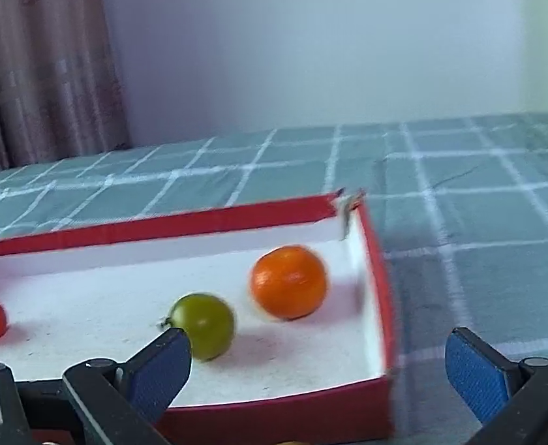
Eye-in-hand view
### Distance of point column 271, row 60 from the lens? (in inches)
approx. 46.4 in

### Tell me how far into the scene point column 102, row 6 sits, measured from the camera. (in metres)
approx. 1.295 m

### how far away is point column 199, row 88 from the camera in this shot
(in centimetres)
approx. 129.5 cm

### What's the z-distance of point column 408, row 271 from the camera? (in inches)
approx. 11.7 in

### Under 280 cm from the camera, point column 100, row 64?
yes

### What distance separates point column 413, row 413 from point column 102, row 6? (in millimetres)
approx. 1440 mm

